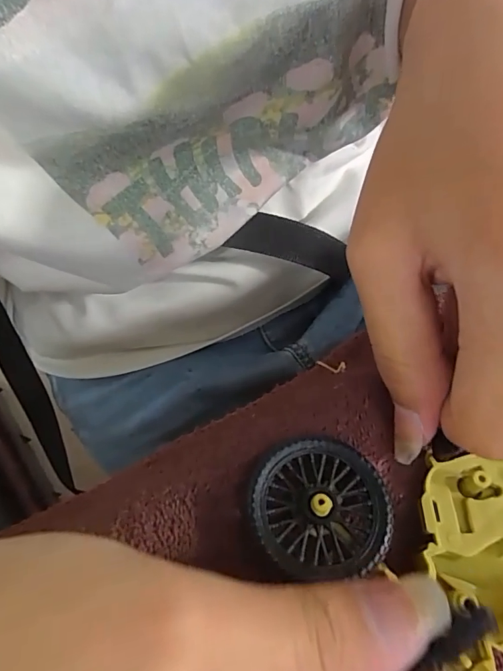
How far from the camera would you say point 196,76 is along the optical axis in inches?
6.90

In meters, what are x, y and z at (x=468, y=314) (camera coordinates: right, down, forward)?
(0.047, -0.005, 0.096)

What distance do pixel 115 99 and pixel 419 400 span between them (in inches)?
6.06

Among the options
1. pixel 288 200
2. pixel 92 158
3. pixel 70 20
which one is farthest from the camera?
pixel 288 200

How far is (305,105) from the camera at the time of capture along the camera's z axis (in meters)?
0.21

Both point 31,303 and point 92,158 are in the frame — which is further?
point 31,303

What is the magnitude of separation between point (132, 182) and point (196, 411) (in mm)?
147

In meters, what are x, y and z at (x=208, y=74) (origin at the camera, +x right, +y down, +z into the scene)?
(-0.017, -0.103, 0.176)

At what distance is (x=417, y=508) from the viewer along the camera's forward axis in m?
0.12

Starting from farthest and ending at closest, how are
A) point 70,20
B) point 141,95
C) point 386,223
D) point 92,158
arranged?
point 92,158 > point 141,95 > point 70,20 > point 386,223

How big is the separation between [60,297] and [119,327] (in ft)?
0.13

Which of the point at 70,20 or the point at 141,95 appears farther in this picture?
the point at 141,95

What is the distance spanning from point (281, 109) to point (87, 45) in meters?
0.09

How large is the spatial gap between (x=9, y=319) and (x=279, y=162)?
233 mm

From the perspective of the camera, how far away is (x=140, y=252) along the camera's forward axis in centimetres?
21.7

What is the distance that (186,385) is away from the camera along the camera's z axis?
0.29 meters

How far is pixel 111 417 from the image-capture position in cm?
31.6

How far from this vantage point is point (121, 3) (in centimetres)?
15.2

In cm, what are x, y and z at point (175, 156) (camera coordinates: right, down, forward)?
(-3.7, -8.9, 22.0)

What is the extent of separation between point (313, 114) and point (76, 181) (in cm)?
11.8

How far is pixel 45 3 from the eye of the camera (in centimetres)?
14.7

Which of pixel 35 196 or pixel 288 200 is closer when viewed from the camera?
pixel 35 196

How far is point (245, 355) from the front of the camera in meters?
0.29
